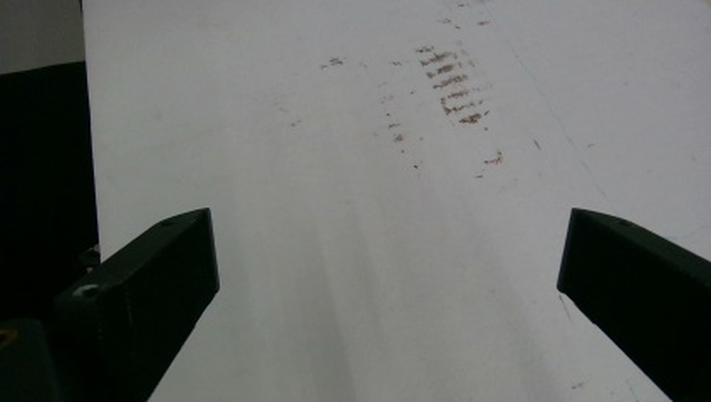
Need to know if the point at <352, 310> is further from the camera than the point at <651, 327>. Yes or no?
yes

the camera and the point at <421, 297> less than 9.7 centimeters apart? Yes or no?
no

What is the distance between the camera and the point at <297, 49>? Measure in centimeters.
26.1 centimeters

